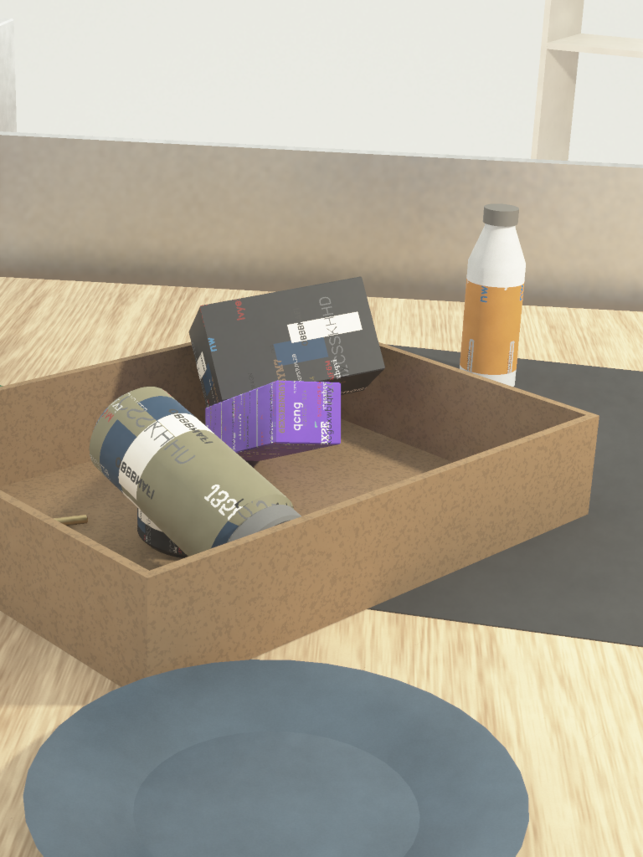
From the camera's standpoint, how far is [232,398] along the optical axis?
3.511 feet

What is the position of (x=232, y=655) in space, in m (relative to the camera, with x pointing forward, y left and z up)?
(0.868, 0.050, -0.128)

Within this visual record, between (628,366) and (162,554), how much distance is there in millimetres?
597

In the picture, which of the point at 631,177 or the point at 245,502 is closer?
the point at 245,502

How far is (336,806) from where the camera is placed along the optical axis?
2.435 feet

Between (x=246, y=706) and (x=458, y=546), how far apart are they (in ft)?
0.762

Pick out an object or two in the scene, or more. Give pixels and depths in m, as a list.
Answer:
- bottle (494, 298): 1.311 m

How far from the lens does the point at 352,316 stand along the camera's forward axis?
1.131m

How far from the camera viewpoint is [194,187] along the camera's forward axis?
5.340ft

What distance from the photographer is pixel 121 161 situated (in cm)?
162.2

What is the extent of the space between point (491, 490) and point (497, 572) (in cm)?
5.4

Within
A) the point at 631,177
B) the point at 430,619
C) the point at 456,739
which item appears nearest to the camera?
the point at 456,739

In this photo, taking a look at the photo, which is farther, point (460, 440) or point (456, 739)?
point (460, 440)

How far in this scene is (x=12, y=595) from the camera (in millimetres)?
906

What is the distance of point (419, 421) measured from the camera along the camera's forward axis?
46.75 inches

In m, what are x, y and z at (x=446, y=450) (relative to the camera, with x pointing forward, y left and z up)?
(1.173, -0.096, -0.017)

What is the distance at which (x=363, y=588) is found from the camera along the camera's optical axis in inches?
36.85

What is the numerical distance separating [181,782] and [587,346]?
83.3cm
